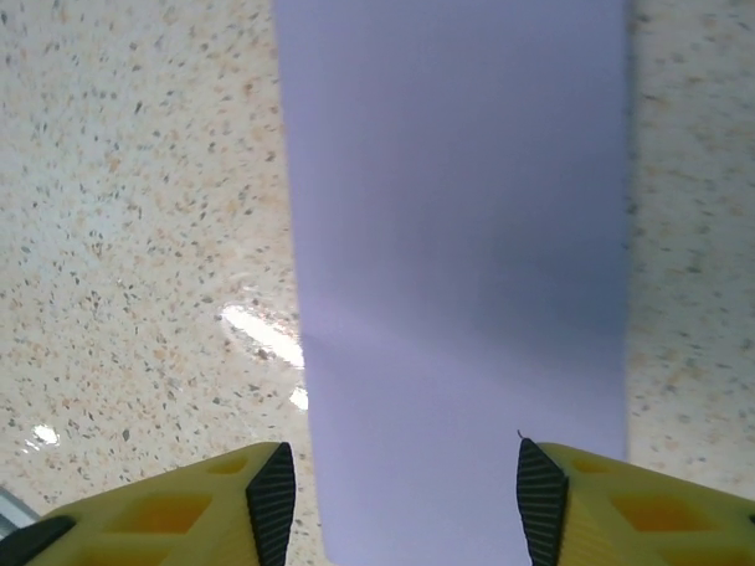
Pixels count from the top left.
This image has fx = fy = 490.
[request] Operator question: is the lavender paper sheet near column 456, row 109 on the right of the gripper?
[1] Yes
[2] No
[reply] 1
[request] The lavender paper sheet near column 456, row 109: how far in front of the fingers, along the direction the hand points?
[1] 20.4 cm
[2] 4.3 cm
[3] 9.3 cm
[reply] 3
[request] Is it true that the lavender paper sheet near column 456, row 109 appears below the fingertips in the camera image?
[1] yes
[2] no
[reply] 2
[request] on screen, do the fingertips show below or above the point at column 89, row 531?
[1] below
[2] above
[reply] 2
